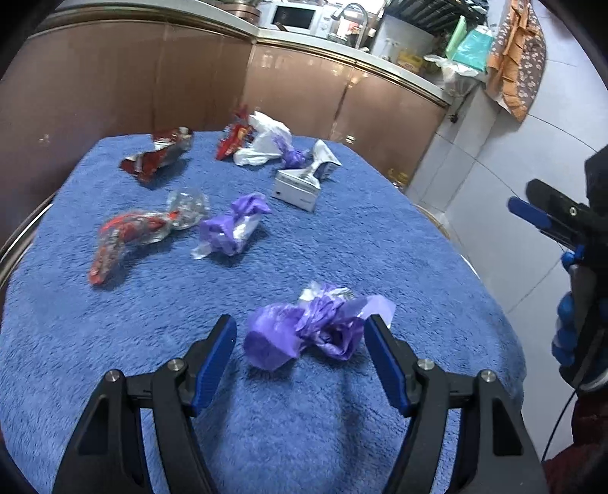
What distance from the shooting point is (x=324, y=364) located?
0.152 metres

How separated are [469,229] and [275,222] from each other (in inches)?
32.23

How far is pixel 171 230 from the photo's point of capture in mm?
197

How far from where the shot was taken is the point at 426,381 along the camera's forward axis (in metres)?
0.063

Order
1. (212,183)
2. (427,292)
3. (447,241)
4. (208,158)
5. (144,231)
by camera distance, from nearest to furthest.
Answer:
(144,231) → (427,292) → (212,183) → (208,158) → (447,241)

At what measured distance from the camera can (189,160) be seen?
295mm

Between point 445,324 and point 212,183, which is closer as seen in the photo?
point 445,324

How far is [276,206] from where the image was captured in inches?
10.57

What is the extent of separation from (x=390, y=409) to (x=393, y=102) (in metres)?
1.061

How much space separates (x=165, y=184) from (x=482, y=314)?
44.2cm

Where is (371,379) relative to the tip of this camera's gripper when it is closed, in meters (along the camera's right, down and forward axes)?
(0.053, 0.057, 0.020)

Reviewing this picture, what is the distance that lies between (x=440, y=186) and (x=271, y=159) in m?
0.815

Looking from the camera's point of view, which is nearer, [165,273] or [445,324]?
[165,273]

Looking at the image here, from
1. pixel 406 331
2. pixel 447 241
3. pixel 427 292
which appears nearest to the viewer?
pixel 406 331

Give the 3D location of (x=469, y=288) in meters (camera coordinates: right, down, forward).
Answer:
(0.241, 0.046, 0.267)

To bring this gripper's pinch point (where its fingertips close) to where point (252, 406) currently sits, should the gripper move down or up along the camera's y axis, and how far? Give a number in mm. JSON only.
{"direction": "down", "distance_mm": 56}

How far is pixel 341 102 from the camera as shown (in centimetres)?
83.0

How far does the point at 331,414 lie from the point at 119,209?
10.83 inches

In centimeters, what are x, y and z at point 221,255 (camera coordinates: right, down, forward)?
(-6.9, -0.1, 19.6)

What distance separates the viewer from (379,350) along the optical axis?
0.303 feet

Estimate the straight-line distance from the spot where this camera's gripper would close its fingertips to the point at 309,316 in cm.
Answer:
0.9

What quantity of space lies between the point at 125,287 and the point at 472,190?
3.436 ft

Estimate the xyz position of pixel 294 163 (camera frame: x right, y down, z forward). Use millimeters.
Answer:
(-10, -136, 323)

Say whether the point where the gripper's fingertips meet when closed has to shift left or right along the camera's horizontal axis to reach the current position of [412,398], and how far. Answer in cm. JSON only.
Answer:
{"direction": "right", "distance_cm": 3.7}

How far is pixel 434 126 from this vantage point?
31.90 inches

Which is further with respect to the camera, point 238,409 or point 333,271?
point 333,271

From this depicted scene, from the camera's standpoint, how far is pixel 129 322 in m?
0.128
